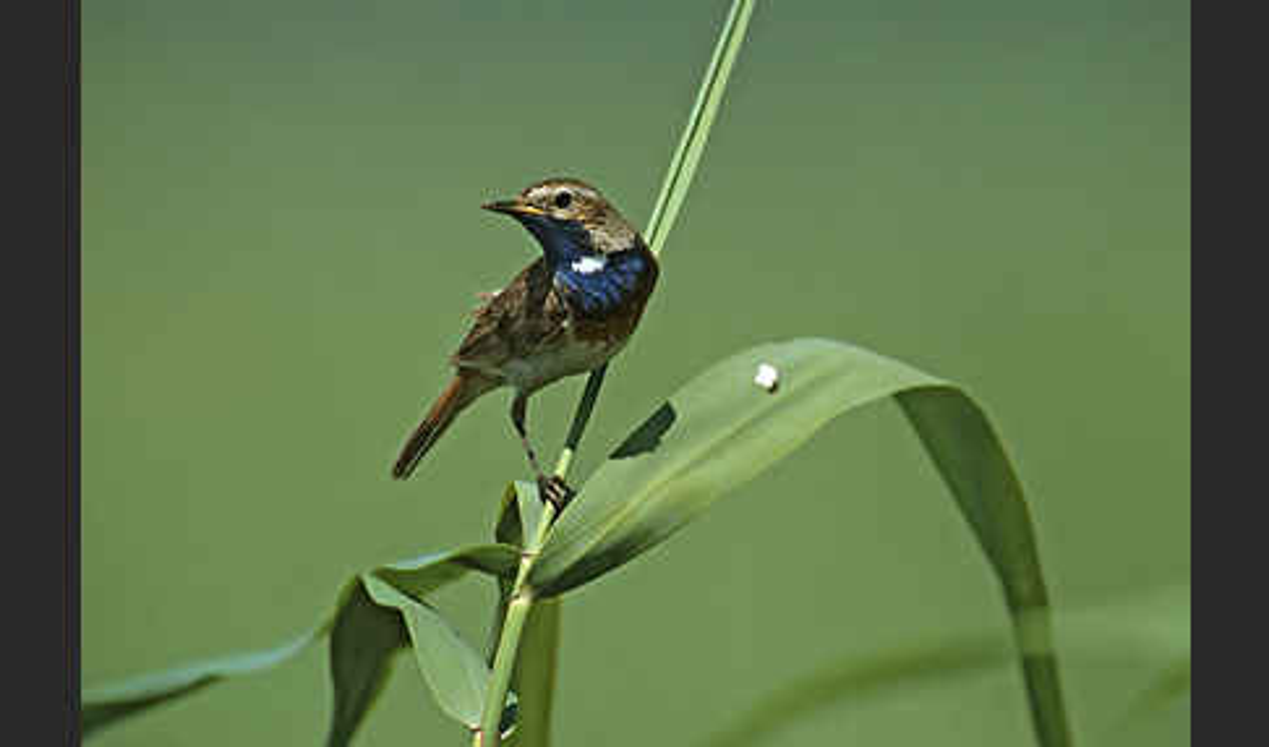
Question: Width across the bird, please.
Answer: I'd put it at 4.3 centimetres.

